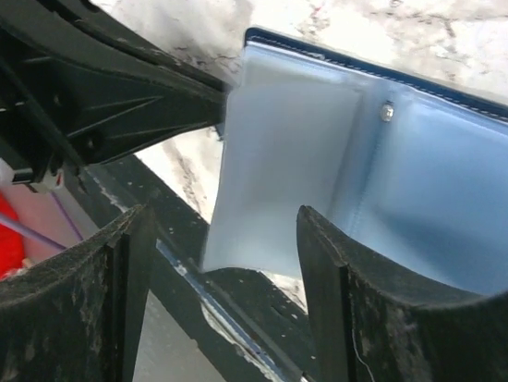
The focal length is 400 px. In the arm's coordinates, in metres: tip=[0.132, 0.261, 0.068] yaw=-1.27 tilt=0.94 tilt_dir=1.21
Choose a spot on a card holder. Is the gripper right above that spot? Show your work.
Card holder: pixel (477, 201)
Going straight down, the gripper lands at: (272, 193)
Offset right in the image ≈ 0.067 m
Offset up in the image ≈ 0.012 m
Image right, in the arm's axes = (cos(yaw), sin(yaw)) = (cos(-1.27), sin(-1.27)) = (0.296, -0.955)
Image up, in the arm's axes = (-sin(yaw), cos(yaw)) = (0.955, 0.296)
Move = offset right · image right + offset up · image up = 0.067 · (0.296, -0.955) + 0.012 · (0.955, 0.296) = (0.031, -0.060) m
New position = tip + move = (0.132, 0.261) + (0.031, -0.060) = (0.163, 0.201) m
Length of the move = √(0.031² + (-0.060)²) = 0.068 m
Lined up (within 0.02 m)? 0.068 ≥ 0.02, so no
